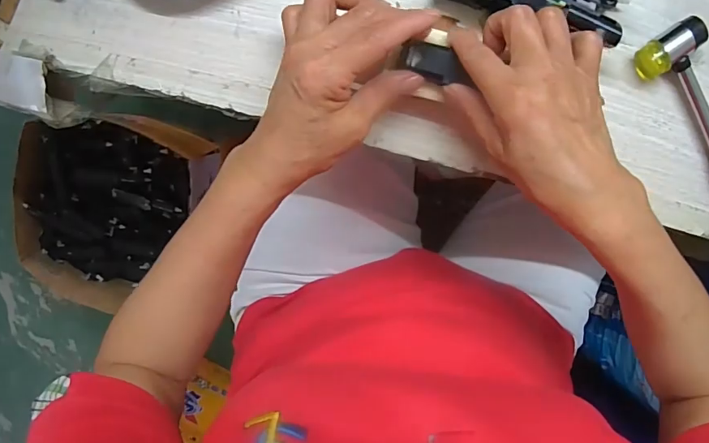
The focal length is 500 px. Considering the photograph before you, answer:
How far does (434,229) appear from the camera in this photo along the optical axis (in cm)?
53.4

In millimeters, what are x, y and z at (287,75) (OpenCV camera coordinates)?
(-36, -76, 255)

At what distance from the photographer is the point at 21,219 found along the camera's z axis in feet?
2.213

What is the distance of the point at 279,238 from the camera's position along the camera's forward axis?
0.462 m

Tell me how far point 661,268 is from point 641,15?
0.601 feet

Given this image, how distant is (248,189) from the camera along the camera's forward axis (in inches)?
10.88

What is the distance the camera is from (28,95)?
13.10 inches

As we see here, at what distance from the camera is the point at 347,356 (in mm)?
298

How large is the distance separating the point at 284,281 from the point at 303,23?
0.842ft

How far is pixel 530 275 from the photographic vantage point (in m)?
0.466

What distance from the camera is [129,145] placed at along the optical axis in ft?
2.275

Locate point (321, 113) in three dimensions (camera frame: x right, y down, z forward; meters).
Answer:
(-0.017, -0.055, 0.252)

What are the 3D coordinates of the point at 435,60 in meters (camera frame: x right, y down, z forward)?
(0.048, -0.094, 0.282)

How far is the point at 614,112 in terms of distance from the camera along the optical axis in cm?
31.3
